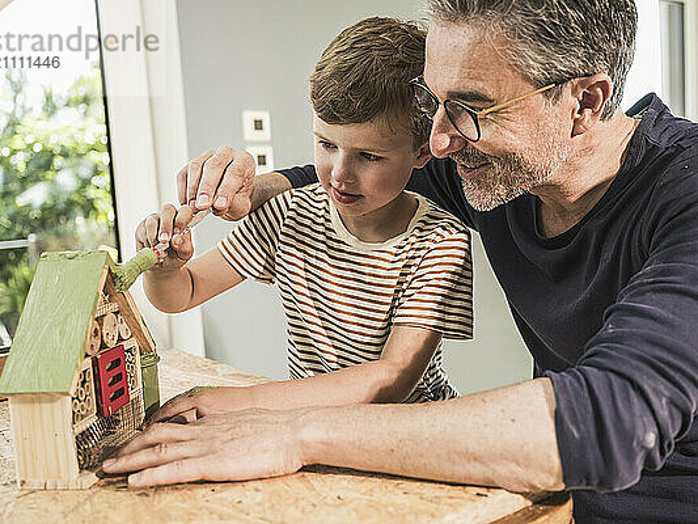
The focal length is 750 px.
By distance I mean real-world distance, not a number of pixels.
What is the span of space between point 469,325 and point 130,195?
4.44 ft

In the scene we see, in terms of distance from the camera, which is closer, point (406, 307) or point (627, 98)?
point (406, 307)

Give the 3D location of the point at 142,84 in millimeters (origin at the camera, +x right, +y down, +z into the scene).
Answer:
(-592, -508, 2143)

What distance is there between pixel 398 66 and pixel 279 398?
1.71ft

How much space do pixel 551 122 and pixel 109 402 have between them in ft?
2.27

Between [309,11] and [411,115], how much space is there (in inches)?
57.8

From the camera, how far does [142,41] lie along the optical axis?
7.02ft

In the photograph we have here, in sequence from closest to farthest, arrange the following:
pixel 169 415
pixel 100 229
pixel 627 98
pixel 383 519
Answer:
pixel 383 519 < pixel 169 415 < pixel 100 229 < pixel 627 98

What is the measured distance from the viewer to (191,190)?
1199 mm

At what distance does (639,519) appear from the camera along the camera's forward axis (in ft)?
3.39

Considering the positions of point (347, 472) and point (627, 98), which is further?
point (627, 98)

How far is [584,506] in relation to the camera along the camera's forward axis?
106cm

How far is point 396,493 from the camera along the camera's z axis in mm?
775

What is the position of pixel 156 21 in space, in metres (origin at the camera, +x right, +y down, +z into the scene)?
(-0.55, -0.68, 2.13)

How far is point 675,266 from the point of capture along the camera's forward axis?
0.80m

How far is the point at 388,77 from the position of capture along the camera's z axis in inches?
43.3

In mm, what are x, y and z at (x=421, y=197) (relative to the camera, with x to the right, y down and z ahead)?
(121, -109, 1254)

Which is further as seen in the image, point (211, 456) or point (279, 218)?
point (279, 218)

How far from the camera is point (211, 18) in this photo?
219 centimetres

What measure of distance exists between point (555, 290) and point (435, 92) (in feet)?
1.23

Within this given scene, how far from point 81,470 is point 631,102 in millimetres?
2962

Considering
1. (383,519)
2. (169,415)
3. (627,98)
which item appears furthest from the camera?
(627,98)

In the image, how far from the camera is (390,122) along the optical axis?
110cm
